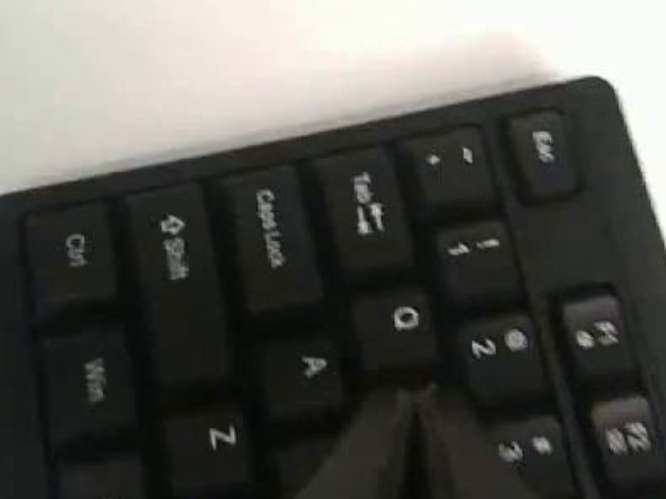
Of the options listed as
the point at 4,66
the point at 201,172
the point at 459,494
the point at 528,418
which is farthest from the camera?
the point at 4,66

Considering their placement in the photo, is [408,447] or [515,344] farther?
[515,344]

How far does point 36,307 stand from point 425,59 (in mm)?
99

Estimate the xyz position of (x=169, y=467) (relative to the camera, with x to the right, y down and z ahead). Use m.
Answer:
(-0.029, 0.040, 0.154)

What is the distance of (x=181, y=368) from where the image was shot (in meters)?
0.158

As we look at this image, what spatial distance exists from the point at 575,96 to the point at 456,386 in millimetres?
66

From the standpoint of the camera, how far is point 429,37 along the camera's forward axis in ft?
0.630

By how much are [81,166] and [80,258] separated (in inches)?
1.16

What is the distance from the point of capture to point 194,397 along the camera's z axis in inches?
6.17

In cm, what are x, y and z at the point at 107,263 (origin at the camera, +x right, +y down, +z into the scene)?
(-4.3, 0.3, 16.5)

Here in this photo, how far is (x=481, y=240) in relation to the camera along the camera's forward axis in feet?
0.527

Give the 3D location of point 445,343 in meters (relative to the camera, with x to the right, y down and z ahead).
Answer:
(0.021, 0.018, 0.156)

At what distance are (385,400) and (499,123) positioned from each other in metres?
0.080

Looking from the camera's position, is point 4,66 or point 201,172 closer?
point 201,172

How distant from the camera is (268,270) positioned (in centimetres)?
16.1

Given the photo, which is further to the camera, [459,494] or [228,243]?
[228,243]

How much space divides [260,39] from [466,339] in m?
0.086

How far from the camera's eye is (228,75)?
19.1cm

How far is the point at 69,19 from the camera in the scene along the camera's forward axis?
7.72 inches

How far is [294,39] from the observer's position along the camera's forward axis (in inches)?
7.60

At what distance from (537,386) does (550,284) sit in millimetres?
20

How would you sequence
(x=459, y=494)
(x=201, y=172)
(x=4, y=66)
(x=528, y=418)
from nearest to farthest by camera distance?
(x=459, y=494)
(x=528, y=418)
(x=201, y=172)
(x=4, y=66)

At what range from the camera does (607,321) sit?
0.155 metres
